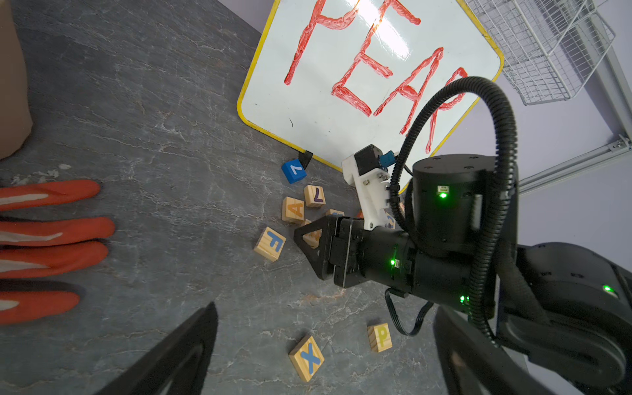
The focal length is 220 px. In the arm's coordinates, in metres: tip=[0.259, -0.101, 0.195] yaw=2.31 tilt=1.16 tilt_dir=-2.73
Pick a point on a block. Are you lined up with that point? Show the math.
Block: pixel (306, 357)
Where the gripper would land, going straight down: (209, 337)
Gap right in the picture ≈ 0.106 m
Gap up in the picture ≈ -0.016 m
Picture right, in the arm's axes = (cos(yaw), sin(yaw)) = (cos(2.31), sin(2.31)) = (-0.674, 0.739)
Picture up, in the arm's axes = (-sin(yaw), cos(yaw)) = (-0.739, -0.674)
Move = gap right · picture right + gap up · picture up = 0.106 · (-0.674, 0.739) + (-0.016) · (-0.739, -0.674) = (-0.060, 0.089) m
Goal = tip + move = (0.259, -0.101) + (-0.060, 0.089) = (0.199, -0.012) m
Length of the move = √((-0.060)² + 0.089²) = 0.107 m
Lined up (within 0.02 m)? 0.107 ≥ 0.02, so no
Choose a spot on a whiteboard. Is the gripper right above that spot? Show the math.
Whiteboard: pixel (343, 67)
Where the gripper would land, going straight down: (209, 337)
Gap right in the picture ≈ 0.069 m
Gap up in the picture ≈ 0.310 m
Picture right, in the arm's axes = (cos(yaw), sin(yaw)) = (cos(2.31), sin(2.31)) = (-0.674, 0.739)
Picture up, in the arm's axes = (-sin(yaw), cos(yaw)) = (-0.739, -0.674)
Move = gap right · picture right + gap up · picture up = 0.069 · (-0.674, 0.739) + 0.310 · (-0.739, -0.674) = (-0.276, -0.158) m
Goal = tip + move = (0.259, -0.101) + (-0.276, -0.158) = (-0.017, -0.259) m
Length of the move = √((-0.276)² + (-0.158)²) = 0.318 m
Lined up (within 0.02 m)? 0.318 ≥ 0.02, so no
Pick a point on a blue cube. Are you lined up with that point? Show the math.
Blue cube: pixel (293, 169)
Where the gripper would land, going straight down: (209, 337)
Gap right in the picture ≈ 0.066 m
Gap up in the picture ≈ 0.217 m
Picture right, in the arm's axes = (cos(yaw), sin(yaw)) = (cos(2.31), sin(2.31)) = (-0.674, 0.739)
Picture up, in the arm's axes = (-sin(yaw), cos(yaw)) = (-0.739, -0.674)
Move = gap right · picture right + gap up · picture up = 0.066 · (-0.674, 0.739) + 0.217 · (-0.739, -0.674) = (-0.205, -0.097) m
Goal = tip + move = (0.259, -0.101) + (-0.205, -0.097) = (0.054, -0.198) m
Length of the move = √((-0.205)² + (-0.097)²) = 0.227 m
Lined up (within 0.02 m)? 0.227 ≥ 0.02, so no
